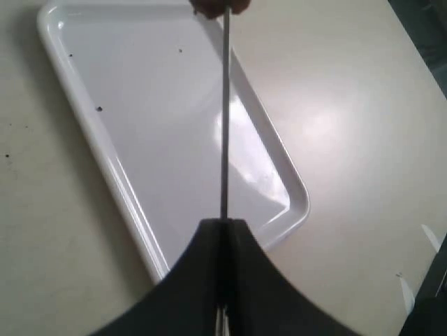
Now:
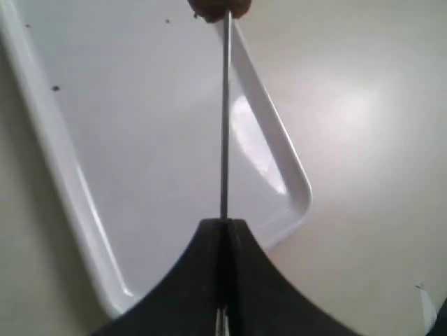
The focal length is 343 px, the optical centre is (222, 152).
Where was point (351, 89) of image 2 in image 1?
[331, 107]
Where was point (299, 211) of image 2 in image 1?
[298, 213]
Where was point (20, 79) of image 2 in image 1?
[75, 102]
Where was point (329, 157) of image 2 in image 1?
[317, 165]
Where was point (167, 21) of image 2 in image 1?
[180, 50]
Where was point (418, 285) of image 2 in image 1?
[397, 274]
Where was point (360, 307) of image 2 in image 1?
[352, 292]
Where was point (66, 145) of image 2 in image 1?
[113, 156]
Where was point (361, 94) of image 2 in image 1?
[339, 112]
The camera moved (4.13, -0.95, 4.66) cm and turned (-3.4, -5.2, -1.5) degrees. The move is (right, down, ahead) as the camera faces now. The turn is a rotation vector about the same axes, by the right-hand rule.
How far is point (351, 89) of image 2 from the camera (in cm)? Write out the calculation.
Match in image 1: (331, 107)
Lens distortion: small
Corrected for the turn = (331, 107) rotated by (3.4, 5.2, 1.5) degrees = (369, 88)
Disparity in x = 369 − 351 = 18 px
Pixels from centre = 369 − 222 = 147 px
Depth = (focal length × move right − pixels from centre × move ahead) ÷ disparity = (343 × 4.13 − 147 × 4.66) ÷ 18 = (1416.59 − 685.02) ÷ 18 = 731.57 ÷ 18 = 40.6 cm
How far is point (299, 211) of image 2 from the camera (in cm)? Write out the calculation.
Match in image 1: (298, 213)
Lens distortion: small
Corrected for the turn = (298, 213) rotated by (3.4, 5.2, 1.5) degrees = (329, 196)
Disparity in x = 329 − 299 = 30 px
Pixels from centre = 329 − 222 = 107 px
Depth = (focal length × move right − pixels from centre × move ahead) ÷ disparity = (343 × 4.13 − 107 × 4.66) ÷ 30 = (1416.59 − 498.62) ÷ 30 = 917.97 ÷ 30 = 30.6 cm
